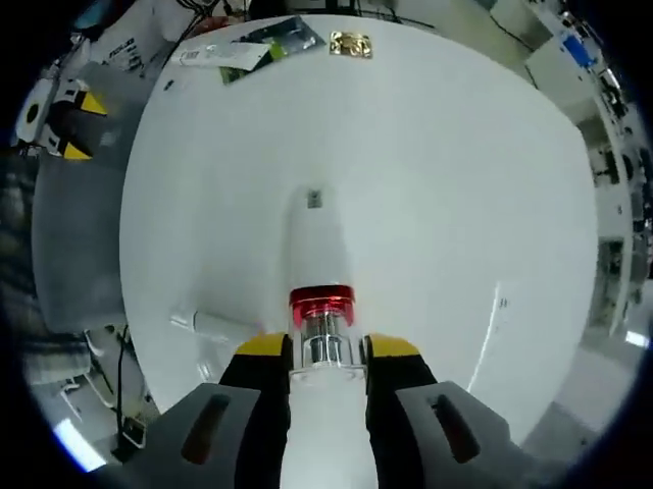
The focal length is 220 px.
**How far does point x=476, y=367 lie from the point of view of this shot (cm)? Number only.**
24.6

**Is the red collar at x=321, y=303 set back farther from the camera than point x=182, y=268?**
no

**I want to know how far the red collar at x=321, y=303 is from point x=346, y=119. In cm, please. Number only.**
21.5

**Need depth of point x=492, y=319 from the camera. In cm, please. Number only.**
24.3

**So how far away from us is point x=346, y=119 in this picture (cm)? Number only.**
23.1

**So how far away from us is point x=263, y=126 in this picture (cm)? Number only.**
22.9

